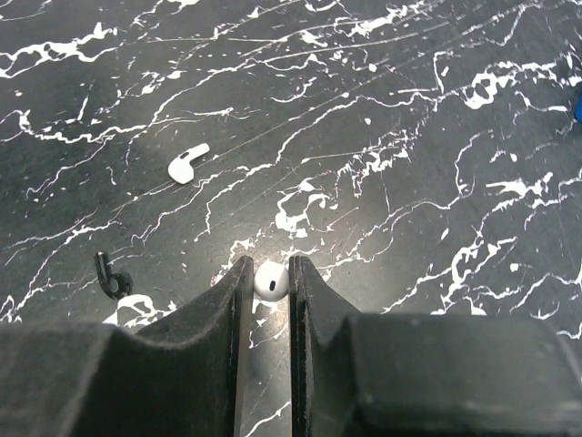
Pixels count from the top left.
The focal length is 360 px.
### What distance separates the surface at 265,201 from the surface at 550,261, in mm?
223mm

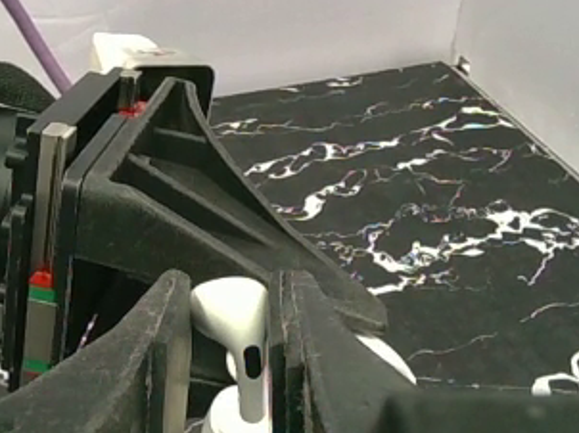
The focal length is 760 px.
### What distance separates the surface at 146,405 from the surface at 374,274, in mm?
448mm

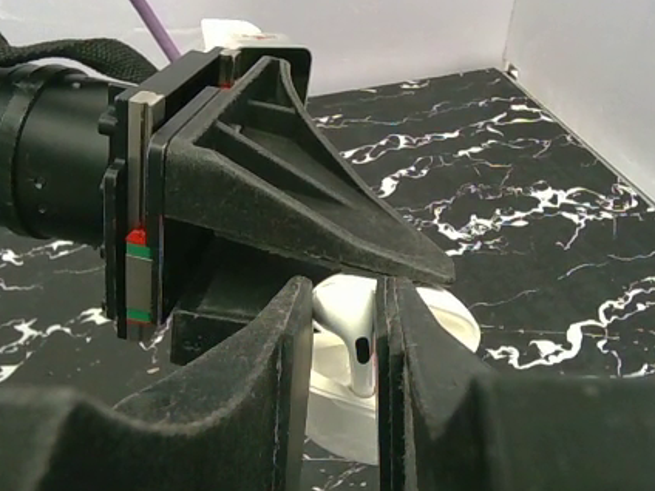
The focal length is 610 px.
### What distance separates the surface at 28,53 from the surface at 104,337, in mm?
288mm

